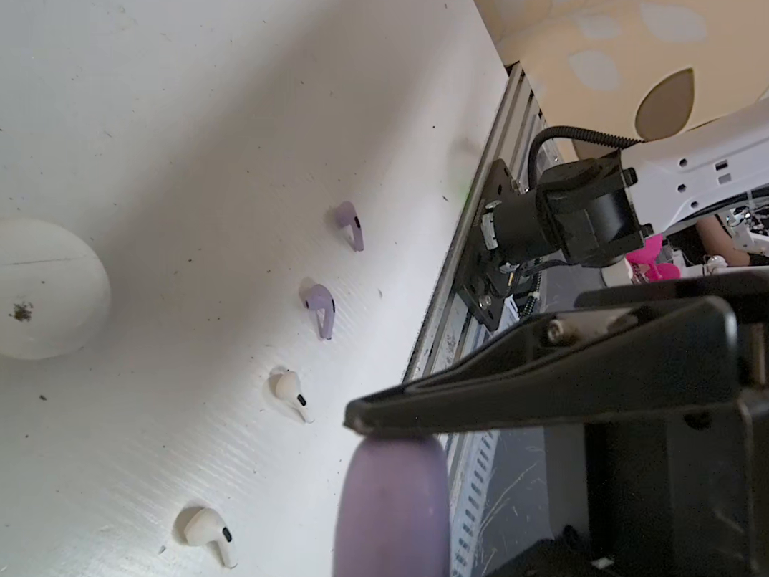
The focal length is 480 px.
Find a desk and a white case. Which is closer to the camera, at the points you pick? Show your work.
Desk: at (44, 59), depth: about 20.2 cm
White case: at (25, 287), depth: about 16.9 cm
Compare the depths: 16.9 < 20.2
Closer to the camera: white case
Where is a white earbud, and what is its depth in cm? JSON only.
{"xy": [290, 395], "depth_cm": 26.7}
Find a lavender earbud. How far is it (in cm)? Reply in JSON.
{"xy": [347, 222], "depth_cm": 32.8}
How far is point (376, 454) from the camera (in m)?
0.095
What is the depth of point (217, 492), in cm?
23.2
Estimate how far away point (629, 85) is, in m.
0.655
